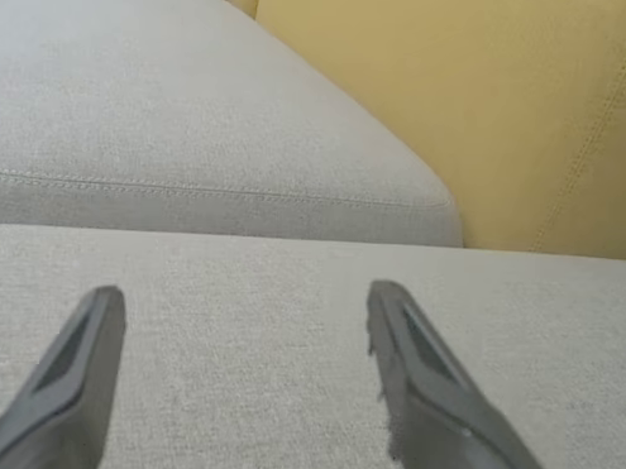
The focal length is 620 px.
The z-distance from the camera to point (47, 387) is 0.08 m.
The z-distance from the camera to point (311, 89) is 0.88 m.
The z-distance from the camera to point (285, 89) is 0.81 m.
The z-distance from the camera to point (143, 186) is 0.54 m.
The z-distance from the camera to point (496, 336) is 0.36 m.
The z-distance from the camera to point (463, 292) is 0.41 m.
